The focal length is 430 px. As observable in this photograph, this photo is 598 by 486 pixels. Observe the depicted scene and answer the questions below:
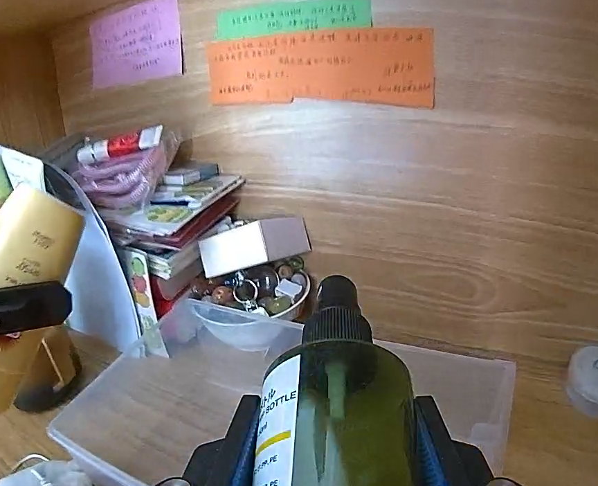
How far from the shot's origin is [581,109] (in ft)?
0.815

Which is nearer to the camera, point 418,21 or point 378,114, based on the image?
point 418,21

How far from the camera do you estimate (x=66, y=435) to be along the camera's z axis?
0.734ft

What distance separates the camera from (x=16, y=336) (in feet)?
0.503

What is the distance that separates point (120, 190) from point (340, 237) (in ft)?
0.678

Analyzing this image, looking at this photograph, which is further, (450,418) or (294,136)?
(294,136)

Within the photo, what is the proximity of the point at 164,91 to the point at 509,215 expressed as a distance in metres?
0.350

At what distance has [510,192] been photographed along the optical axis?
301 millimetres

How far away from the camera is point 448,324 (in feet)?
1.209

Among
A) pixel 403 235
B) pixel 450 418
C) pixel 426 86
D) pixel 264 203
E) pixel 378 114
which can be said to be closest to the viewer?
pixel 450 418

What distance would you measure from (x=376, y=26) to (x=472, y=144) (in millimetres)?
117

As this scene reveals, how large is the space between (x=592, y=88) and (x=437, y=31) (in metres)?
0.120

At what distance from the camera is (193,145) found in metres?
0.428

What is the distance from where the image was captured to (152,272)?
364 millimetres

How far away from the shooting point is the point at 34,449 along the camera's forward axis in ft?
0.942

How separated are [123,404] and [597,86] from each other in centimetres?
41.6

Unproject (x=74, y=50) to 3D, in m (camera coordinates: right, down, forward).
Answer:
(-0.283, -0.250, 0.446)

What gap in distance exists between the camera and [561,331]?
1.036ft

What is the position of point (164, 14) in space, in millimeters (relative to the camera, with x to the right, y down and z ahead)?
(-137, -233, 373)

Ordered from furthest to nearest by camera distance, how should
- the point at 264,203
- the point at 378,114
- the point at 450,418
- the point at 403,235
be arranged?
the point at 264,203 > the point at 403,235 > the point at 378,114 > the point at 450,418

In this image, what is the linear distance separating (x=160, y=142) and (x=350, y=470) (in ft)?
1.196

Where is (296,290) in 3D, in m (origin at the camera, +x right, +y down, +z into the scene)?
(-0.002, 0.041, 0.371)

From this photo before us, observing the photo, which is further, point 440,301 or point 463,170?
point 440,301
